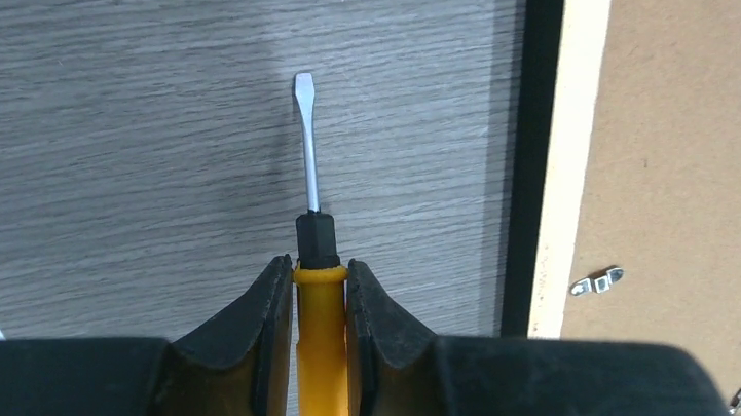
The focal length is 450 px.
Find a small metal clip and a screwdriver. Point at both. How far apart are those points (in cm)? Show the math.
Small metal clip: pixel (598, 281), depth ≈ 18.6 cm
Screwdriver: pixel (320, 273), depth ≈ 12.9 cm
Difference in the image plane ≈ 11.8 cm
Depth difference = 18.6 - 12.9 = 5.7 cm
Total distance = sqrt(difference in the image plane^2 + depth difference^2) = sqrt(11.8^2 + 5.7^2) = 13.1 cm
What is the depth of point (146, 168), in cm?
14.9
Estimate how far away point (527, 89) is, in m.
0.153
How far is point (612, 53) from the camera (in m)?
0.149
